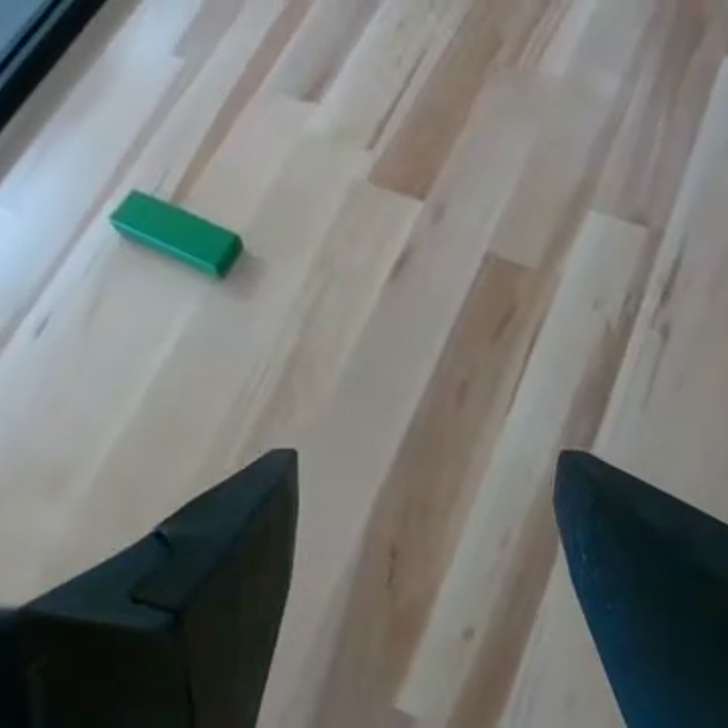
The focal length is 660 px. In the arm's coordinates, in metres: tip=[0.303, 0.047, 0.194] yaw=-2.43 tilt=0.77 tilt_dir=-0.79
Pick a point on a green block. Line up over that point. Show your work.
Green block: pixel (152, 221)
Where the gripper would land: (431, 598)
Error right in the image: about -0.153 m
Error up in the image: about 0.203 m
Image right, in the arm's axes = (cos(yaw), sin(yaw)) = (cos(-2.43), sin(-2.43)) = (-0.757, -0.653)
Image up, in the arm's axes = (-sin(yaw), cos(yaw)) = (0.653, -0.757)
Move = error right * image right + error up * image up = -0.153 * (-0.757, -0.653) + 0.203 * (0.653, -0.757) = (0.248, -0.054) m
New position = tip + move = (0.303, 0.047) + (0.248, -0.054) = (0.551, -0.007) m
Distance to move = sqrt(0.248^2 + (-0.054)^2) = 0.254 m
Lined up already (within 0.02 m)? 0.254 >= 0.02, so no
